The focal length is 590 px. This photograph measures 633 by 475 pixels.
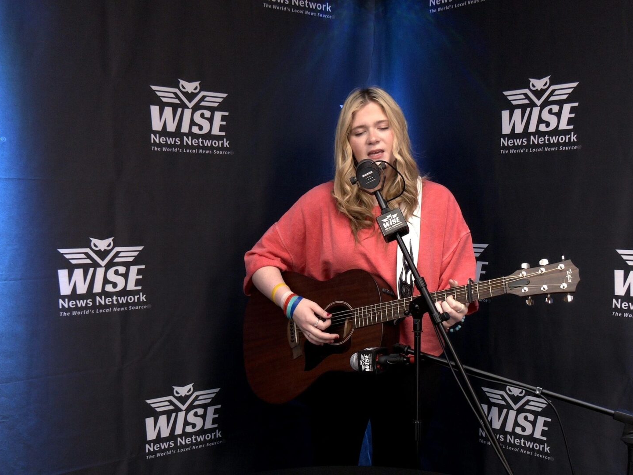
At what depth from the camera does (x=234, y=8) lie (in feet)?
9.01

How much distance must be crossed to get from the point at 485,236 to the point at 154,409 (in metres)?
1.68

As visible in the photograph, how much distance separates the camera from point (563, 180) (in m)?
2.46

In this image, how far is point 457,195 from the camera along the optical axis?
285 centimetres

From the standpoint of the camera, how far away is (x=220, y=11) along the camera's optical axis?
2.71 meters

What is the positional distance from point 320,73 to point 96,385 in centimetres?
178

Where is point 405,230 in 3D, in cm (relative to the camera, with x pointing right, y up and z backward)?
(24, 2, -157)

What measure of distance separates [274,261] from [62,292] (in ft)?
2.79

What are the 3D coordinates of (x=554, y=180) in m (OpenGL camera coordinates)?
(1.03, 0.25, -2.49)

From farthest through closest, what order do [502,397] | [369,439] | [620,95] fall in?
[369,439] → [502,397] → [620,95]

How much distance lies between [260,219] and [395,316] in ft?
3.61

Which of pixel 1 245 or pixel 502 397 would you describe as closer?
pixel 1 245

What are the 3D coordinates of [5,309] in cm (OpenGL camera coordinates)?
(-117, -27, -230)

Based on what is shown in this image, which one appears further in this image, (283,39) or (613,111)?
(283,39)

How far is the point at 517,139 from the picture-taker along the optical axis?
261cm

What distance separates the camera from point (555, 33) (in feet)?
8.12

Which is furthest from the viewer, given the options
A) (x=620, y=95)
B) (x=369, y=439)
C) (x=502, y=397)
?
(x=369, y=439)

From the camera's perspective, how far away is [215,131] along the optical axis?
2.70 meters

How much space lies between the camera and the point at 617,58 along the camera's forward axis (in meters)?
2.29

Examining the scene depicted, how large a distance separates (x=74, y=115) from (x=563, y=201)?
204 cm

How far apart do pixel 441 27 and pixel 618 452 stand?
2.10 metres

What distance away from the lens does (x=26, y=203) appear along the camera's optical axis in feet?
7.61
